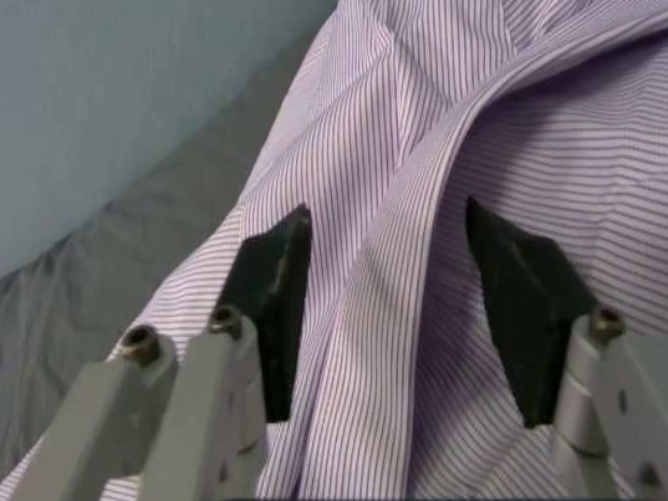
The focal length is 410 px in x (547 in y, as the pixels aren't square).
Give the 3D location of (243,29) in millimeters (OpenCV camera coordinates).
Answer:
(-98, -180, 436)

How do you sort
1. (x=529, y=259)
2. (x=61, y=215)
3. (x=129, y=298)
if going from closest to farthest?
(x=529, y=259)
(x=129, y=298)
(x=61, y=215)

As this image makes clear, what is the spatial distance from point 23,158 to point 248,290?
57.3 cm

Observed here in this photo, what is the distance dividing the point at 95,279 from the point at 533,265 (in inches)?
18.39

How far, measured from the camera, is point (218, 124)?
469 millimetres

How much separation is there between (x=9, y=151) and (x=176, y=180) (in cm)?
23.7

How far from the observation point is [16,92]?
1.514 ft

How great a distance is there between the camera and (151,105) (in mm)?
487

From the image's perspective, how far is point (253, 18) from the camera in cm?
42.9

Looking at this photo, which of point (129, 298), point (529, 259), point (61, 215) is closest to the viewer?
point (529, 259)

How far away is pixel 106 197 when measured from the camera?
577mm

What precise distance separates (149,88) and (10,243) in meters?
0.348

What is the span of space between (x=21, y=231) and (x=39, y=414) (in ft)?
1.055

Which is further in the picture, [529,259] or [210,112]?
[210,112]

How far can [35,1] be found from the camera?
0.395 meters

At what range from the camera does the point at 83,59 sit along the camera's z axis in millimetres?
440

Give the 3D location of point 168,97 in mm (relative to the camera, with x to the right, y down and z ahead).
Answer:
(-195, -136, 482)

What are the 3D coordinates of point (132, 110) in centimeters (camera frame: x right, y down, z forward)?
(-24.0, -12.6, 48.8)

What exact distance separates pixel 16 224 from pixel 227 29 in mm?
415

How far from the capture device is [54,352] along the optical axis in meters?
0.428

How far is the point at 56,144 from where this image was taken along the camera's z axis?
0.513 m

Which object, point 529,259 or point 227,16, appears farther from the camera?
point 227,16
